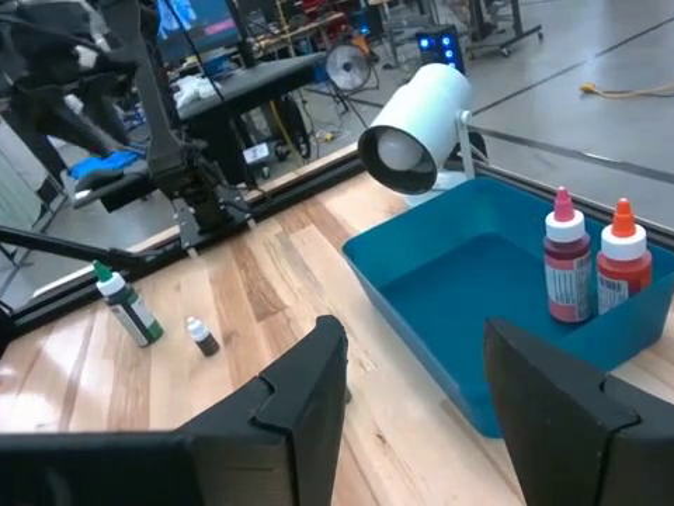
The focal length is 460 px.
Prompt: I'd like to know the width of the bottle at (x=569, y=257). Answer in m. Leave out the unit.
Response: 0.033

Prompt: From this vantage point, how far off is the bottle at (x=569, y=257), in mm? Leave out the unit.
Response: 353

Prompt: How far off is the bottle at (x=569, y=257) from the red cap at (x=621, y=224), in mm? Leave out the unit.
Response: 51

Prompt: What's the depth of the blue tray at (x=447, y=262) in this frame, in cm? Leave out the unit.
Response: 52.6

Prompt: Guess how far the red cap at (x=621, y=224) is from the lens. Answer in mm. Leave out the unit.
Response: 311

